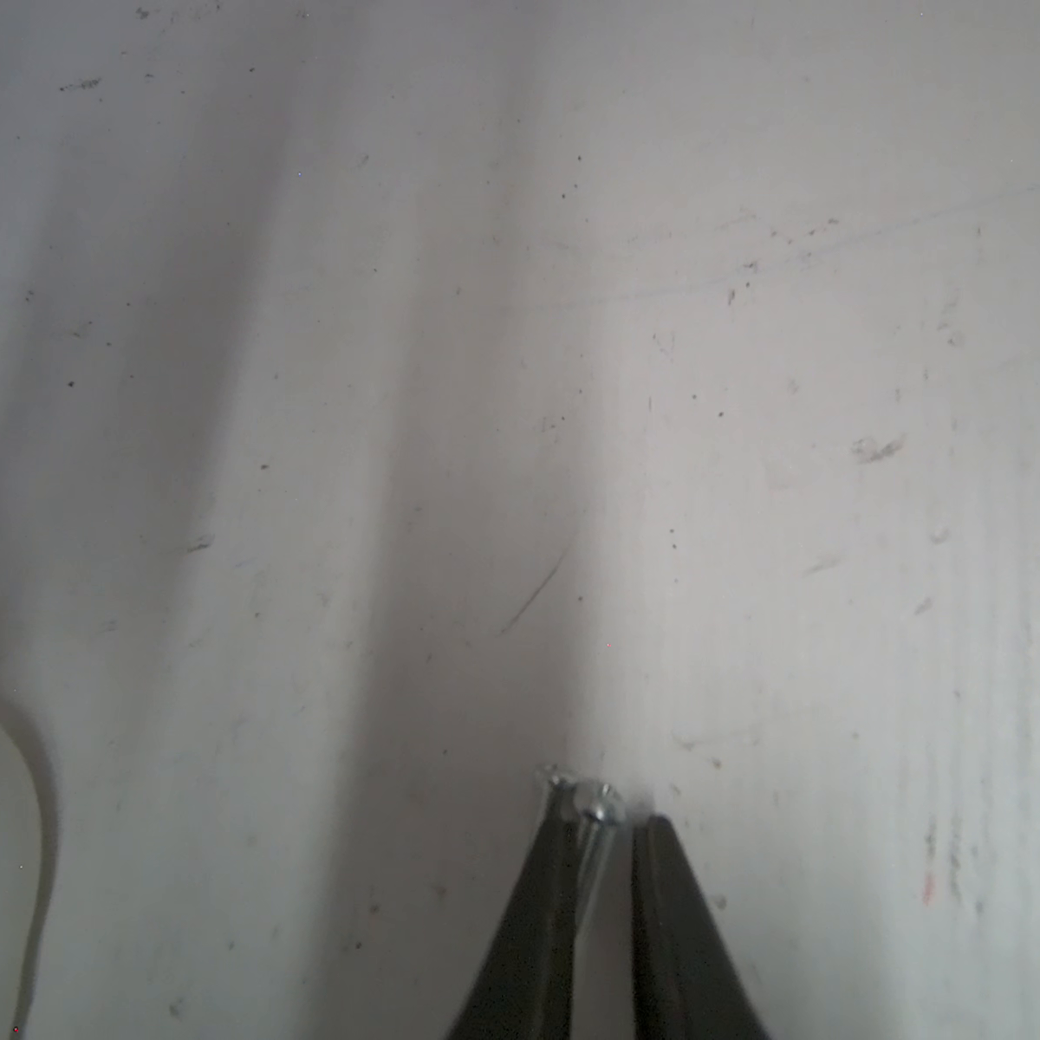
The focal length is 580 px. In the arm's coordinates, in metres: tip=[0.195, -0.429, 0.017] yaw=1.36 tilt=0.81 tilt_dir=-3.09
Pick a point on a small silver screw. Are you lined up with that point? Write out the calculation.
Small silver screw: at (590, 807)
Where the gripper would land if it went straight down: (620, 828)
Offset right in the image: about -0.006 m
Offset up in the image: about 0.003 m
Image right, in the arm's axes = (cos(yaw), sin(yaw)) = (cos(1.36), sin(1.36)) = (0.209, 0.978)
Image up, in the arm's axes = (-sin(yaw), cos(yaw)) = (-0.978, 0.209)
Move = offset right * image right + offset up * image up = -0.006 * (0.209, 0.978) + 0.003 * (-0.978, 0.209) = (-0.004, -0.005) m
Target = tip + move = (0.195, -0.429) + (-0.004, -0.005) = (0.191, -0.434) m
Length of the move = sqrt((-0.004)^2 + (-0.005)^2) = 0.006 m
Lined up (within 0.02 m)? 0.006 < 0.02, so yes
